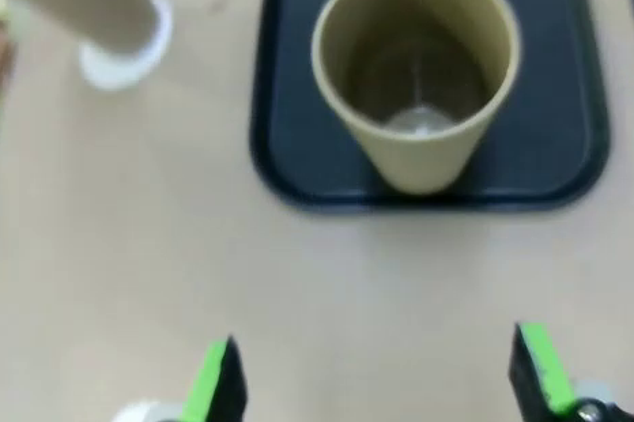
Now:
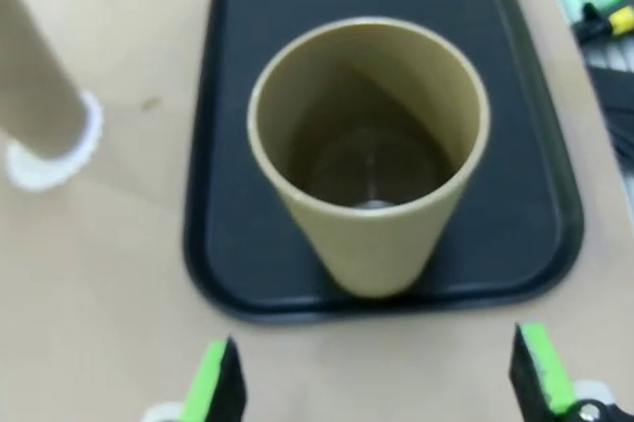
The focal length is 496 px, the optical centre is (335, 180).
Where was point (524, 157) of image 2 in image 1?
[562, 75]
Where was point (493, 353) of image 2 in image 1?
[517, 251]
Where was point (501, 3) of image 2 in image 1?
out of view
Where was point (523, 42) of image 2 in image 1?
out of view
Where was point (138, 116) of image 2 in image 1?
[206, 18]
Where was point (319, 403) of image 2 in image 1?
[362, 282]
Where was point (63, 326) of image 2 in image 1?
[137, 211]
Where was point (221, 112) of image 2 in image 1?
[284, 16]
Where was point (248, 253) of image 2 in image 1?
[307, 147]
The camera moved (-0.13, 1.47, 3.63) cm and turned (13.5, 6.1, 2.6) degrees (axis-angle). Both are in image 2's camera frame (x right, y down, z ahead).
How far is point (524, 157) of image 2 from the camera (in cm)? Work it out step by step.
Match in image 1: (562, 75)
Lens distortion: too large to triangulate
Depth ≈ 33.3 cm
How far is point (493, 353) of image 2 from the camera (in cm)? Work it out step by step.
Match in image 1: (517, 251)
Lens distortion: too large to triangulate
Depth ≈ 28.0 cm
